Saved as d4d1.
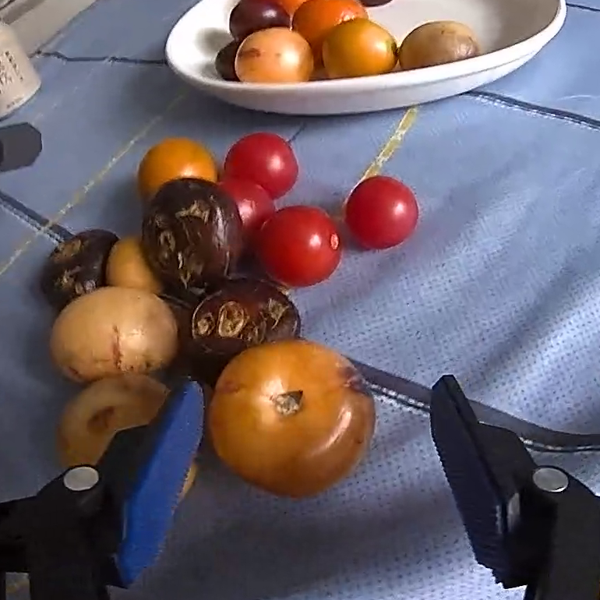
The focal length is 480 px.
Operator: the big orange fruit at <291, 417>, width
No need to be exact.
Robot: 4 cm
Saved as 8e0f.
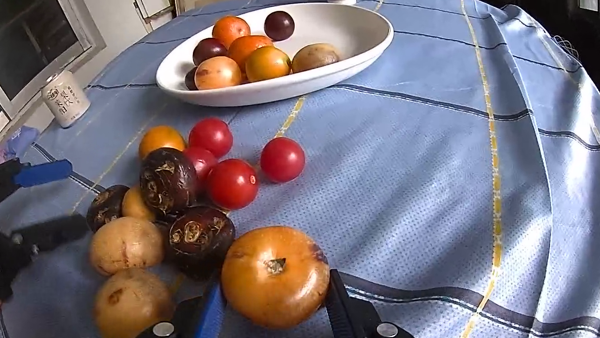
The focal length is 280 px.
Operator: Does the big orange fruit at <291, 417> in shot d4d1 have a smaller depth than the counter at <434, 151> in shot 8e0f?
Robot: yes
